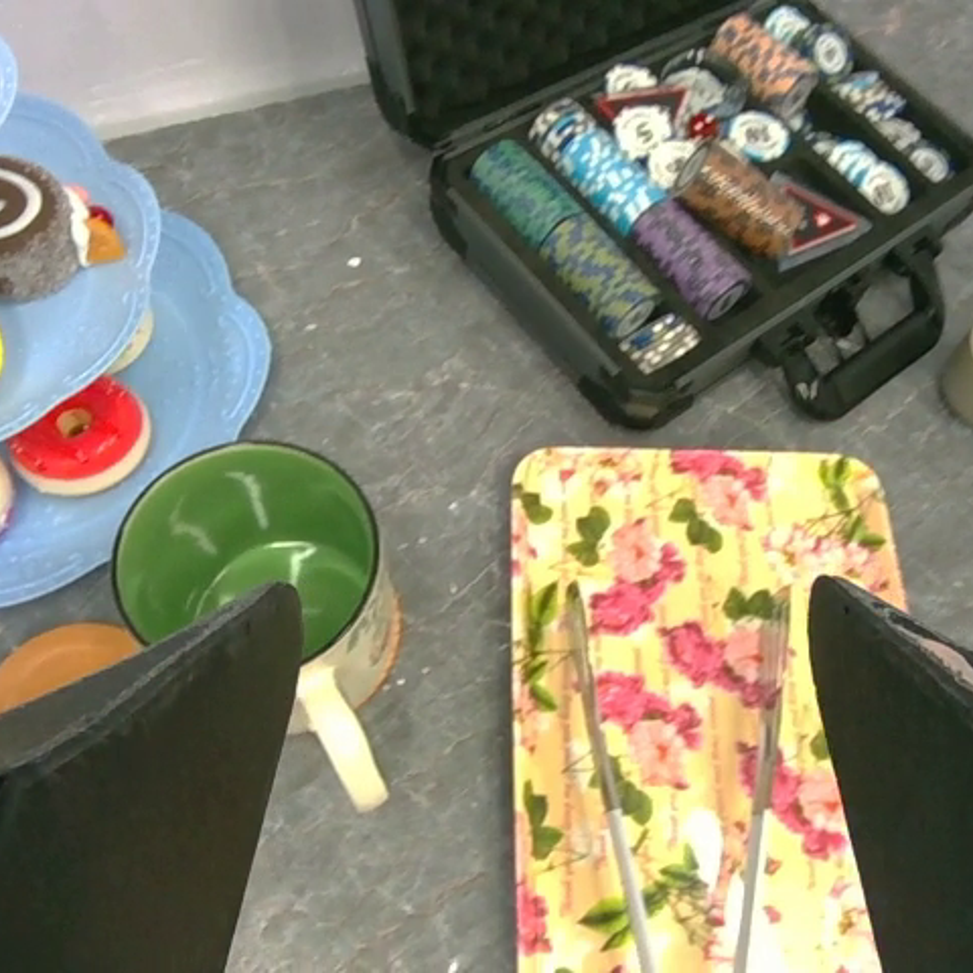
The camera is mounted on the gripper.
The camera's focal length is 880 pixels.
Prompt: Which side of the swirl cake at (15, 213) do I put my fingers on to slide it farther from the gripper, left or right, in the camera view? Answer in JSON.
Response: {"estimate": "right"}

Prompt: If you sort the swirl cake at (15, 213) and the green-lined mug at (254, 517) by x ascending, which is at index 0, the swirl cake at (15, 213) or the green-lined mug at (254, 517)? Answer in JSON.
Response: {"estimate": "the swirl cake"}

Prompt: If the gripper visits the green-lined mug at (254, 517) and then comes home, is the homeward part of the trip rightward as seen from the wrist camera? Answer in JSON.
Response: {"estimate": "yes"}

